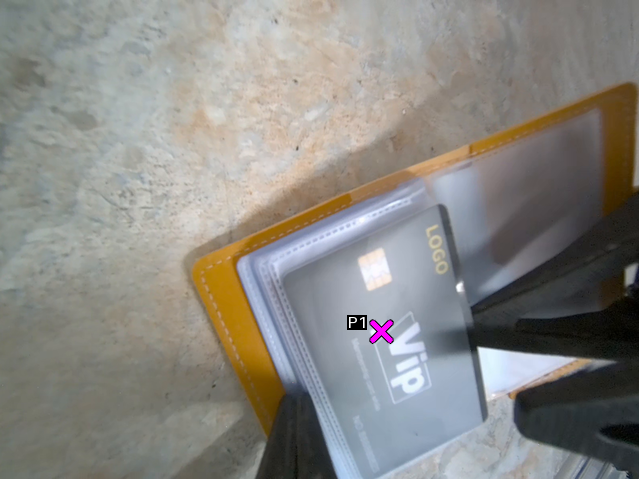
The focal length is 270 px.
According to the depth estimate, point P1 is 8.6 centimeters from the camera.
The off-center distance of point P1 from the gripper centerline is 2.9 centimeters to the right.
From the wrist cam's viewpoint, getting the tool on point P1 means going up.
